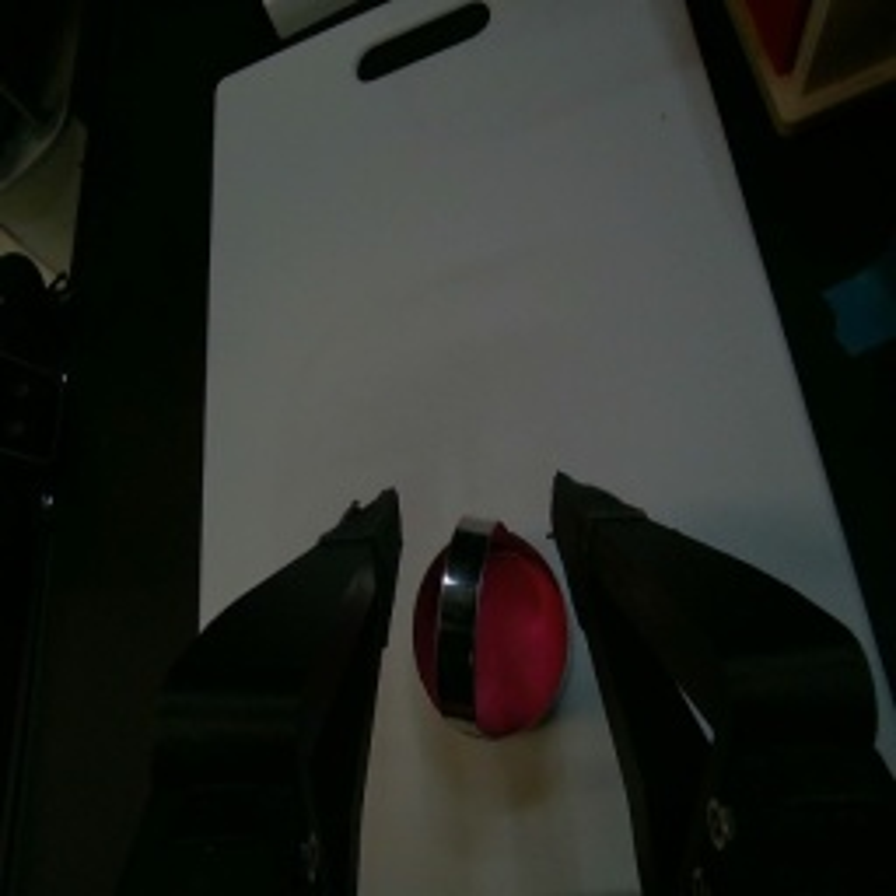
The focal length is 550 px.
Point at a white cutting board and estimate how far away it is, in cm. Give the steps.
Position in the image: (512, 257)
Edges: (203, 539), (790, 365)
Apparent size = √((790 - 203)² + (539 - 365)²) = 612 px
Real size ≈ 25.0 cm
Distance from the camera = focal length · real size / apparent size = 550 · 25.0 / 612 = 22.5 cm
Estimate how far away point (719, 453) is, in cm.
19.5
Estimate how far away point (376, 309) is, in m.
0.256
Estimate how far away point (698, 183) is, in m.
0.223
